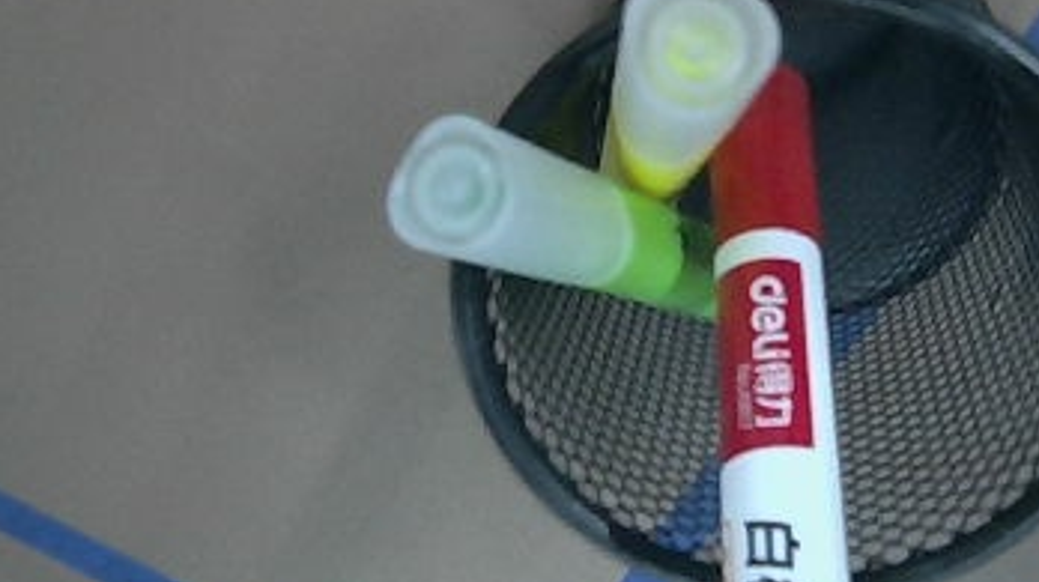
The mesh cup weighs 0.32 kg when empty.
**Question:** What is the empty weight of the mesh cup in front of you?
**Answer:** 0.32 kg

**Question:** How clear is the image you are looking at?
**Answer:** It is somewhat soft and blurry, with fairly dull, muted lighting.

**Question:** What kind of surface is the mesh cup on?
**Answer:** A plain grey-brown surface with blue strips

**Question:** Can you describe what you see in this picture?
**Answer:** I see a black mesh cup holding a red and white marker and two highlighter-like pens, one green and one yellow, with some blue strips on the surface around it.

